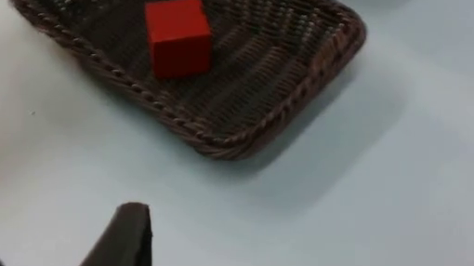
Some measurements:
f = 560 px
how wide would u say the red cube is
Use cm. 5.2
What's the distance from my viewpoint to the red cube? Use cm. 47.6
